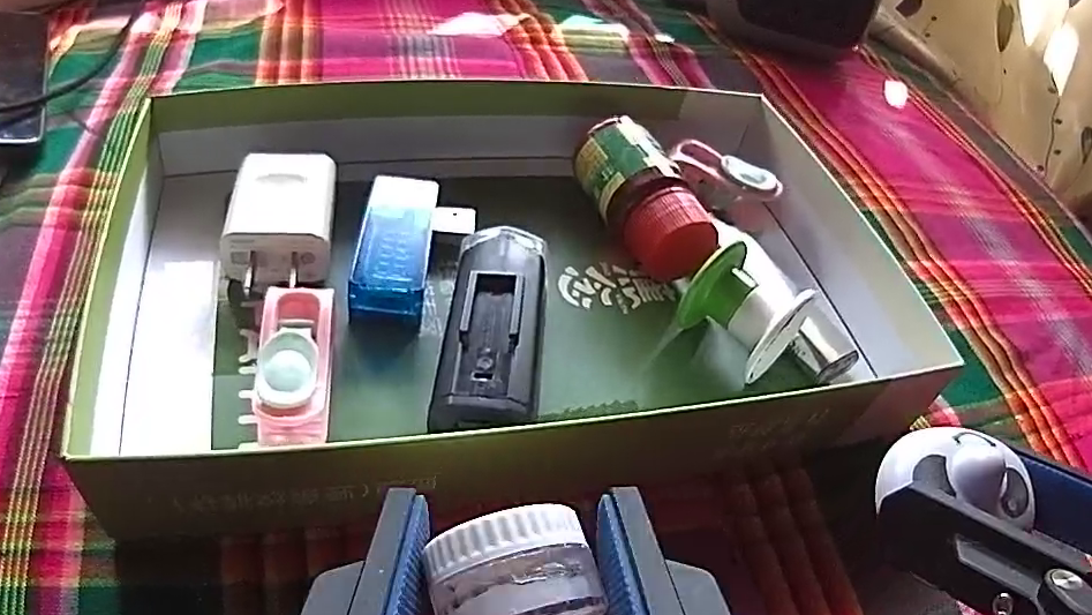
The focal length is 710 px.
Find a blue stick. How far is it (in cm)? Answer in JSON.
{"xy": [394, 253], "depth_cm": 20.4}
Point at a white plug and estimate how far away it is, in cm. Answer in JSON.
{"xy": [279, 218], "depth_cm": 20.0}
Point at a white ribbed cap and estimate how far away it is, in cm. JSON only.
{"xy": [505, 534], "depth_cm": 10.4}
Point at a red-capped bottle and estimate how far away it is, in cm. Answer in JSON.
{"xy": [642, 189], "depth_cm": 22.5}
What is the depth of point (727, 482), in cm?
18.6
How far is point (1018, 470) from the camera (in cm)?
13.7
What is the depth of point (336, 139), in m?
0.244
